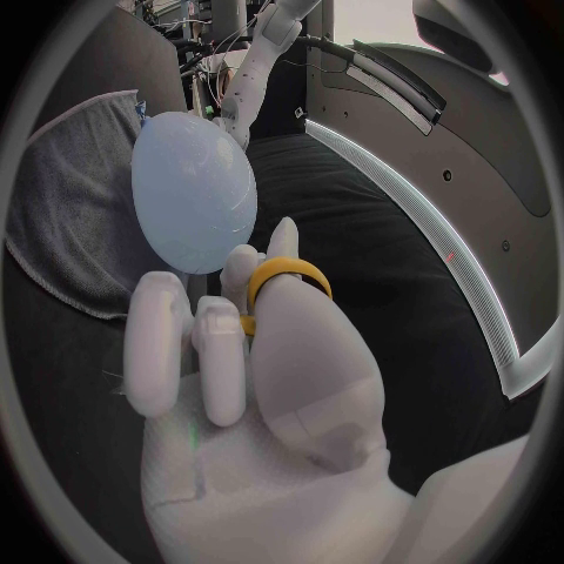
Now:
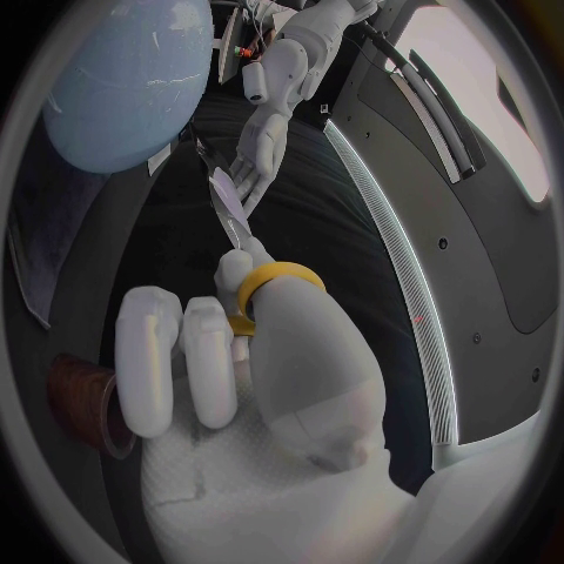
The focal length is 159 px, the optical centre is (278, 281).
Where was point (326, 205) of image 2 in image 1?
[334, 200]
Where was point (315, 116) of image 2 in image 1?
[294, 124]
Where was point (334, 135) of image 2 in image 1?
[316, 131]
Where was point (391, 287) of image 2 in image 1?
[416, 240]
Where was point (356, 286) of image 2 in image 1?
[383, 257]
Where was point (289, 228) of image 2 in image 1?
[311, 238]
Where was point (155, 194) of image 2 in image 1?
hidden
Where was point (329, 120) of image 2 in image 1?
[307, 119]
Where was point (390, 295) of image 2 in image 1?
[417, 248]
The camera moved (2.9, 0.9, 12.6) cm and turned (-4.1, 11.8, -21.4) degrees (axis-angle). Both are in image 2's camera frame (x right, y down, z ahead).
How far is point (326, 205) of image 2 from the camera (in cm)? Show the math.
Match in image 1: (334, 200)
Lens distortion: too large to triangulate
Depth ≈ 123.4 cm
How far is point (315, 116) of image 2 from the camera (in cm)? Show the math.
Match in image 1: (294, 124)
Lens distortion: too large to triangulate
Depth ≈ 219.2 cm
